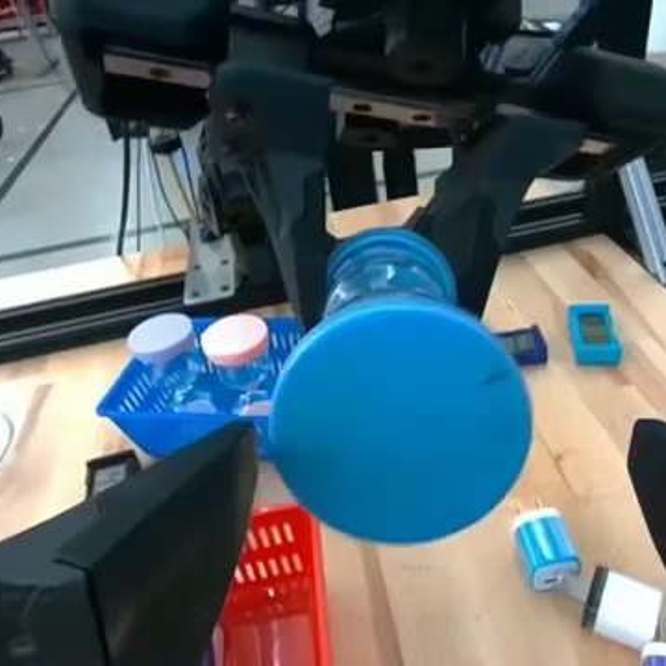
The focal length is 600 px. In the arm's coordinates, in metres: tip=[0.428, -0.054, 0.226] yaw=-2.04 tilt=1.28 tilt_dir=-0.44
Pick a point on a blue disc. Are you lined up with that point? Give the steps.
Blue disc: at (400, 400)
Going straight down, the gripper lands at: (447, 443)
Offset right in the picture ~ -0.007 m
Offset up in the picture ~ -0.004 m
Picture right, in the arm's axes = (cos(yaw), sin(yaw)) = (cos(-2.04), sin(-2.04)) = (-0.452, -0.892)
Picture up, in the arm's axes = (-sin(yaw), cos(yaw)) = (0.892, -0.452)
Move = offset right * picture right + offset up * picture up = -0.007 * (-0.452, -0.892) + (-0.004) * (0.892, -0.452) = (0.000, 0.008) m
Target = tip + move = (0.428, -0.054) + (0.000, 0.008) = (0.428, -0.046) m
Distance to move = sqrt(0.000**2 + 0.008**2) = 0.008 m
Lined up (within 0.02 m)? 0.008 < 0.02, so yes
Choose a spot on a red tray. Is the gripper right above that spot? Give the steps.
Red tray: at (272, 620)
Going straight down, the gripper lands at: (447, 443)
Offset right in the picture ~ -0.106 m
Offset up in the picture ~ 0.100 m (measured parallel to the ground, though from here the point appears below the landing spot)
Picture right, in the arm's axes = (cos(yaw), sin(yaw)) = (cos(-2.04), sin(-2.04)) = (-0.452, -0.892)
Picture up, in the arm's axes = (-sin(yaw), cos(yaw)) = (0.892, -0.452)
Move = offset right * picture right + offset up * picture up = -0.106 * (-0.452, -0.892) + 0.100 * (0.892, -0.452) = (0.137, 0.049) m
Target = tip + move = (0.428, -0.054) + (0.137, 0.049) = (0.565, -0.005) m
Distance to move = sqrt(0.137**2 + 0.049**2) = 0.145 m
Lined up (within 0.02 m)? 0.145 >= 0.02, so no
